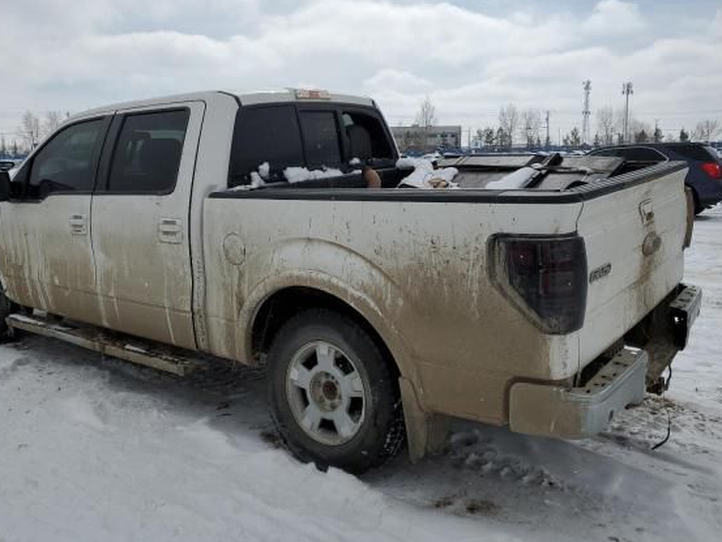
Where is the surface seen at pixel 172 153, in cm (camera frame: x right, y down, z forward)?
(-115, -72, 405)

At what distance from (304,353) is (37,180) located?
114 inches

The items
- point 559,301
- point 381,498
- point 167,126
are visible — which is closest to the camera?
point 559,301

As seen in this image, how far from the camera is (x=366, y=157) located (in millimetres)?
5117

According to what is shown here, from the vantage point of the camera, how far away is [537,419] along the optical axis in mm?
2775

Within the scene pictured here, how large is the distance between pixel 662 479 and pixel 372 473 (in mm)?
1459

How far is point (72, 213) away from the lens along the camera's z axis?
4602 mm

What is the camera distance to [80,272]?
4.61 metres

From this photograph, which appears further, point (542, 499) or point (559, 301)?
point (542, 499)

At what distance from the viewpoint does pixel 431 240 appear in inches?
114

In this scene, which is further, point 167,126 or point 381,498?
point 167,126

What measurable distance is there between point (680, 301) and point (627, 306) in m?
0.95

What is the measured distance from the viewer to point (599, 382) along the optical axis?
2884 mm

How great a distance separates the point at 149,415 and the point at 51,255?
5.02ft

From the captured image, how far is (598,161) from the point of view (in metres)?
4.30

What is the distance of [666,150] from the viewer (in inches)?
564

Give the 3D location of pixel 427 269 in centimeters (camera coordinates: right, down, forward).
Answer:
(29, -1, 293)

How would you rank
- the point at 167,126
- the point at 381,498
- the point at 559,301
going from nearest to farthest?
the point at 559,301
the point at 381,498
the point at 167,126

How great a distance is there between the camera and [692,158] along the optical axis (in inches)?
562

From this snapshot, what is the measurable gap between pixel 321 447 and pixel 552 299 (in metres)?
1.49

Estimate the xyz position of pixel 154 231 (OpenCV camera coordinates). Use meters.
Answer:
(-1.25, -0.24, 4.02)

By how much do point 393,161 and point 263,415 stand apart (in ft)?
7.10

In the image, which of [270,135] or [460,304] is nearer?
[460,304]
